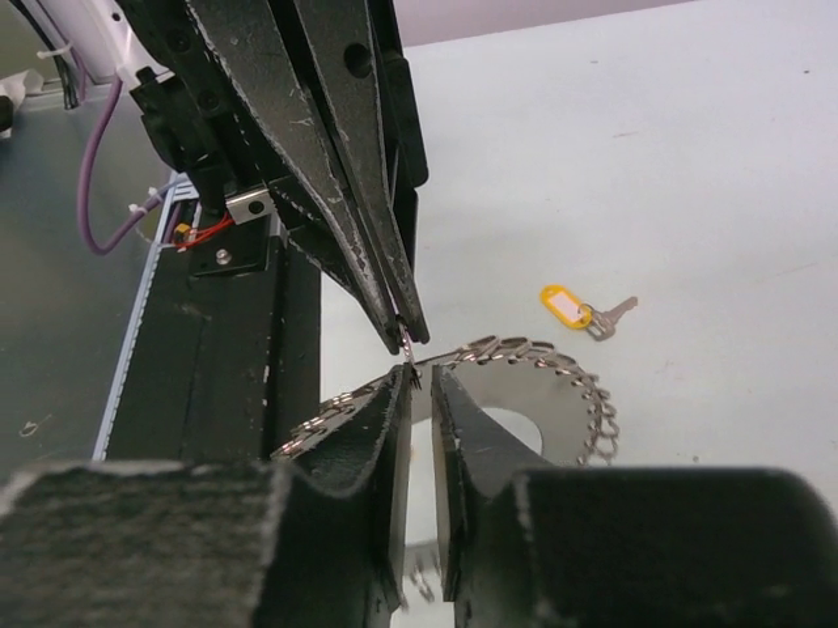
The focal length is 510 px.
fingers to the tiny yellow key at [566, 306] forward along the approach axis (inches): 7
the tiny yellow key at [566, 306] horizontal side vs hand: right
